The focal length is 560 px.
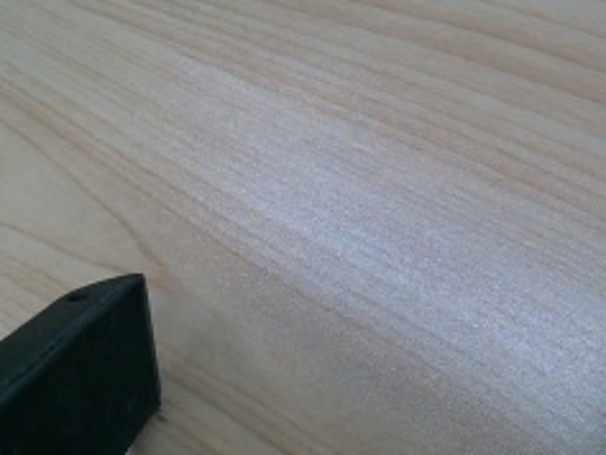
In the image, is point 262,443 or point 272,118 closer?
point 262,443

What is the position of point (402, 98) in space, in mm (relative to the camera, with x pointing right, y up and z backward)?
(23, 29, -125)

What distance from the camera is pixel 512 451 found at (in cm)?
8.6

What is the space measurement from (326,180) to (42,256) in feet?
0.19

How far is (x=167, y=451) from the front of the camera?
0.306 feet

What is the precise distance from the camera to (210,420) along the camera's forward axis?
0.10 m

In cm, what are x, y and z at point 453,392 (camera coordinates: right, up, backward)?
(2.6, -2.8, -9.2)

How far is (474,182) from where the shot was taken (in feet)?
0.37

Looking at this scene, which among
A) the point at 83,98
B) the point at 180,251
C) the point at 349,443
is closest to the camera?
the point at 349,443

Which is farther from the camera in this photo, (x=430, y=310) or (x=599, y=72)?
(x=599, y=72)

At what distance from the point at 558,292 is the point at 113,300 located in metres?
0.07

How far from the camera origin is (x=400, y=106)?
0.12 metres

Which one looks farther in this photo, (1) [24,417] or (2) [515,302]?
(2) [515,302]

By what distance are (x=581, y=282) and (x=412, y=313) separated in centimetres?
3.3

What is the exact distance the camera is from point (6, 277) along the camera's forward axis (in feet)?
0.37

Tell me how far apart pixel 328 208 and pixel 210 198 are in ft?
0.08

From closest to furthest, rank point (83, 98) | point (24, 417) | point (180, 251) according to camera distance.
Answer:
point (24, 417) → point (180, 251) → point (83, 98)

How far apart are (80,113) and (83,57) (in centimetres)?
1.8

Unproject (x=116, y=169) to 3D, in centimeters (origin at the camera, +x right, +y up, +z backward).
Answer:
(-3.9, 1.2, -12.4)

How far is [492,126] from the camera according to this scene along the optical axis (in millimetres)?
119

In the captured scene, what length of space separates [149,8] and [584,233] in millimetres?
118

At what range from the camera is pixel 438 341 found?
0.316 feet

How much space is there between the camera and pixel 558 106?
0.12 meters
